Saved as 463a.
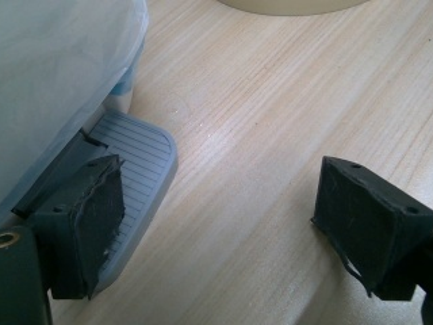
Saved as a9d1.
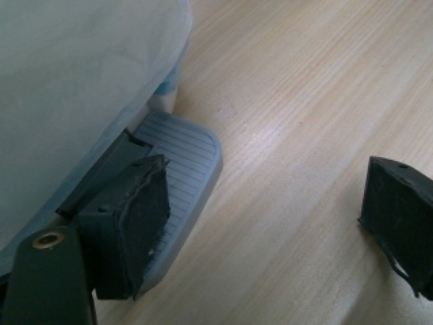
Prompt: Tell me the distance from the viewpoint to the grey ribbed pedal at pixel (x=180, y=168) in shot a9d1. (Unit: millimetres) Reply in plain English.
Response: Estimated at 124 millimetres.

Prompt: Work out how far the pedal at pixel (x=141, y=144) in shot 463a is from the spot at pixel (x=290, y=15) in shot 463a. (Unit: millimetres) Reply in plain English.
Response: About 121 millimetres apart.

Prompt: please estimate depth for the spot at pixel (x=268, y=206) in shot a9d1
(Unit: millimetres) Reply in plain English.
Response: 117 millimetres.

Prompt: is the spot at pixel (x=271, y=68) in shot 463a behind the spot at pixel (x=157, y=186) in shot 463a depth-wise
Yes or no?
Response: yes

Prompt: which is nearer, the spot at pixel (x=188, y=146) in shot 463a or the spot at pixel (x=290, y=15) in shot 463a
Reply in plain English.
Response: Looks like the spot at pixel (x=188, y=146) in shot 463a.

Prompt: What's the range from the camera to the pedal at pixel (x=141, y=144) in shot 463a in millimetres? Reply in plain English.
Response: 123 millimetres.

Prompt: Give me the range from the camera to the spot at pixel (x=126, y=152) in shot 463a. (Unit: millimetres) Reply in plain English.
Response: Estimated at 124 millimetres.

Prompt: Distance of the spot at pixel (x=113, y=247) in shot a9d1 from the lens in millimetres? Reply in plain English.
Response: Roughly 70 millimetres from the viewpoint.

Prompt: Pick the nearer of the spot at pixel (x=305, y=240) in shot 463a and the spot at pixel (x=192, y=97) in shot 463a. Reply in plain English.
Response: The spot at pixel (x=305, y=240) in shot 463a, it seems.

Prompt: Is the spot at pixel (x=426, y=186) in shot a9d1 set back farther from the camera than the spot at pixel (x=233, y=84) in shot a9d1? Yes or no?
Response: no

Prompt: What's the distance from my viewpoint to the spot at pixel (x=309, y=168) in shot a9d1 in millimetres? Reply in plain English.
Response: Roughly 120 millimetres.

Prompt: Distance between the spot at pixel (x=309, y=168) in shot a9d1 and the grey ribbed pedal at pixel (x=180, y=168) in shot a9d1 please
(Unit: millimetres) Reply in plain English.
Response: It's about 54 millimetres.

